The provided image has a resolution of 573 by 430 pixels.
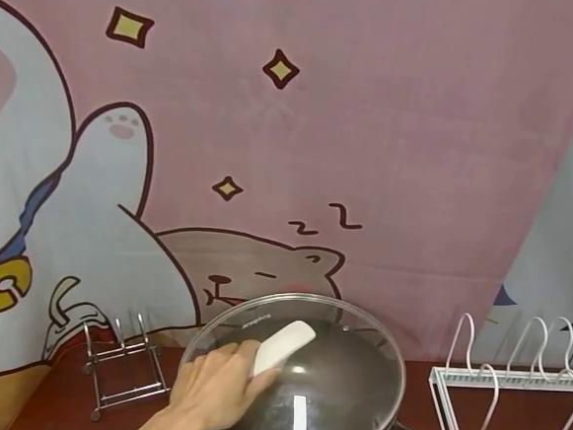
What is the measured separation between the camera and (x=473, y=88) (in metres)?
0.54

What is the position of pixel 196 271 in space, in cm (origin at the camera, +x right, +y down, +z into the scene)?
(-14.2, 10.0, 73.8)

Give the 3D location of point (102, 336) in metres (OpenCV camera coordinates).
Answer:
(-0.340, 0.252, 0.856)

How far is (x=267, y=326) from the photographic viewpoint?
29.52 inches

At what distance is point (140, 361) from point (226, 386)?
0.33 metres

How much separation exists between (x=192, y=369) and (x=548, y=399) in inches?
24.94

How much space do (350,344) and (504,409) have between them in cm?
32.4

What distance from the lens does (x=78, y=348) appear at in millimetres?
809

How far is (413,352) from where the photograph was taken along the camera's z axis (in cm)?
79.0

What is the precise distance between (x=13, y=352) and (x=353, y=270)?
0.52 meters

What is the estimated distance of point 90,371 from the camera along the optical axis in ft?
2.48

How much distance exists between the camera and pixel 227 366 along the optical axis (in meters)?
0.51

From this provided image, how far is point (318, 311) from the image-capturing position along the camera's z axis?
741 millimetres

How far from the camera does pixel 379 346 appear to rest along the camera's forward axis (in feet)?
2.44

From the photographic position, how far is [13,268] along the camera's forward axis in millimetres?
644

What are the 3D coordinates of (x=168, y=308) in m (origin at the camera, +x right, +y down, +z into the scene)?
(-0.203, 0.179, 0.793)
